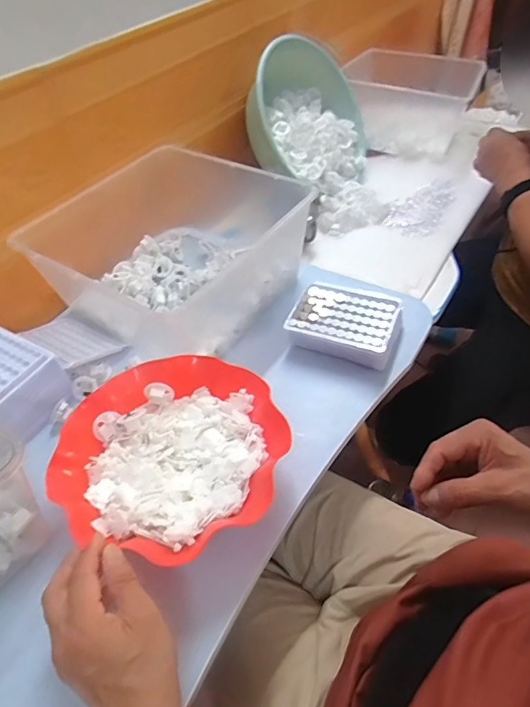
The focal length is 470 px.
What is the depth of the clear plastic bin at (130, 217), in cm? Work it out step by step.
Opposite edges: (8, 244), (303, 244)
Real size ≈ 41.6 cm
Size in pixels = 303 − 8 = 295 px
Depth = focal length × real size / size in pixels = 470 × 41.6 / 295 = 66.3 cm
